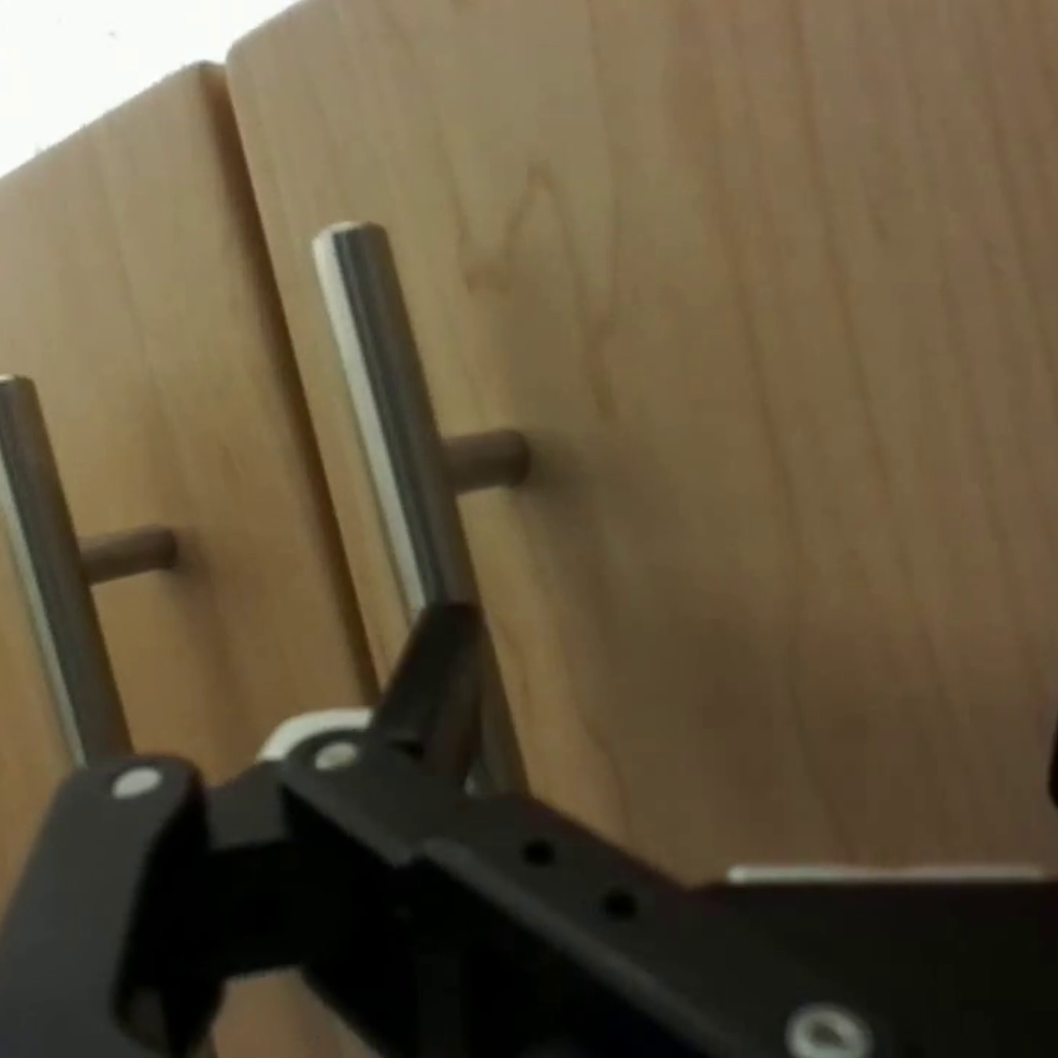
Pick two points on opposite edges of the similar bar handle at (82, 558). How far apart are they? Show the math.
Real size ≈ 3.1 cm
Edge pixels: (19, 576), (174, 534)
Apparent size = √((174 - 19)² + (576 - 534)²) = 161 px
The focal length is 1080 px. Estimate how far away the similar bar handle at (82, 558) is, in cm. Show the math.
Depth = focal length · real size / apparent size = 1080 · 3.1 / 161 = 20.8 cm
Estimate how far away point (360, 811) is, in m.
0.105
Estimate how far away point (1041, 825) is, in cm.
15.0
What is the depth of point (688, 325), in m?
0.164
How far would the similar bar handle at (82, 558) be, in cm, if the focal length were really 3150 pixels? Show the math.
Depth = focal length · real size / apparent size = 3150 · 3.1 / 161 = 60.7 cm
